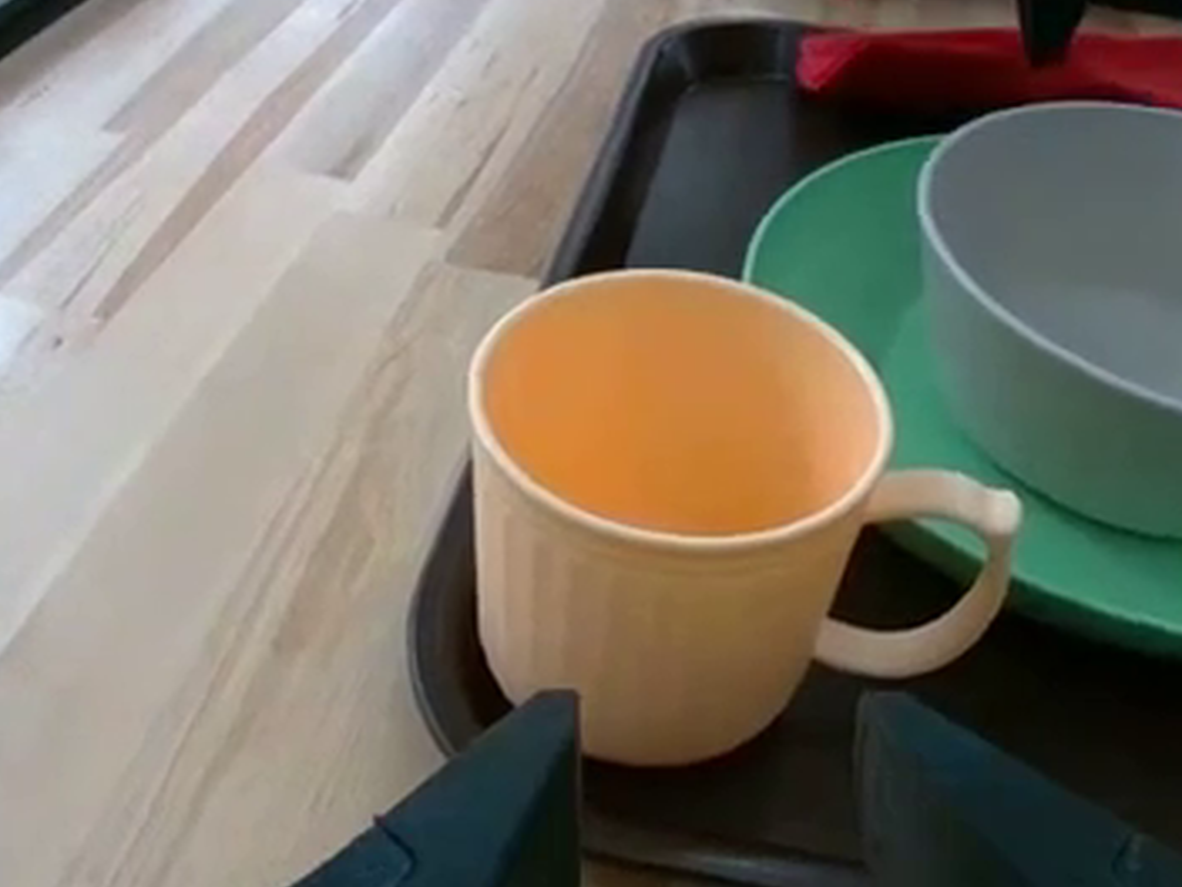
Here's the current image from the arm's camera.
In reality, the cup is 0.111 m wide.
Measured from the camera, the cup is 0.280 m away.
